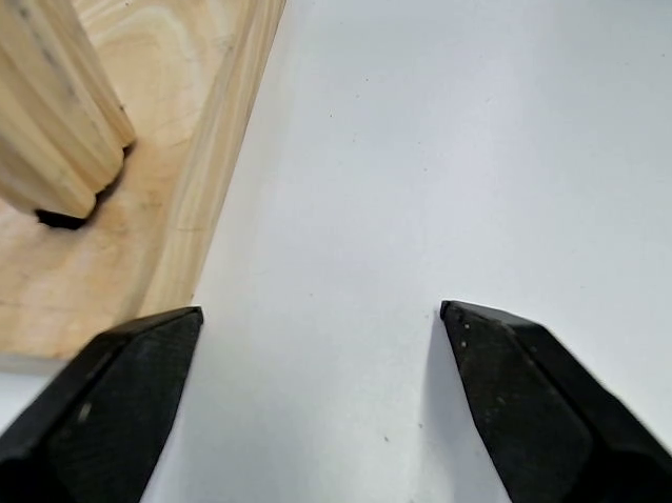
Camera-to-pixel (440,188) range? Answer in a sentence.
The z-distance from the camera to pixel (440,188) is 12.6 centimetres.
Would you say pixel (445,379) lies more than 20 centimetres from where the camera is? Write 1 for yes and 0 for no.
0
Hey, which is nearer the camera, pixel (206,460) or pixel (441,297)? Answer in a sentence.
When pixel (206,460) and pixel (441,297) are compared by distance to the camera, the closer is pixel (206,460).
